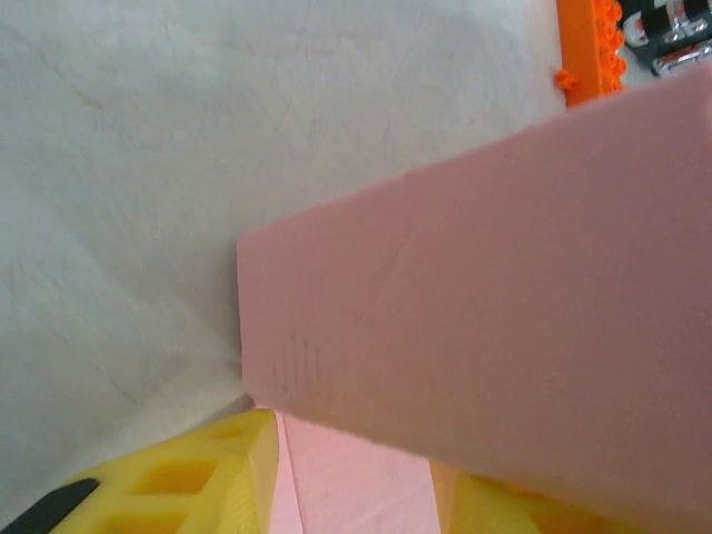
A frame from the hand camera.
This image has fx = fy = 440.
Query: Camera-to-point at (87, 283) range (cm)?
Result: 9.7
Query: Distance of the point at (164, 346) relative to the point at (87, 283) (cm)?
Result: 2.3
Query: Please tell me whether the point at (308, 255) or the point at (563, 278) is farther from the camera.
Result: point at (308, 255)
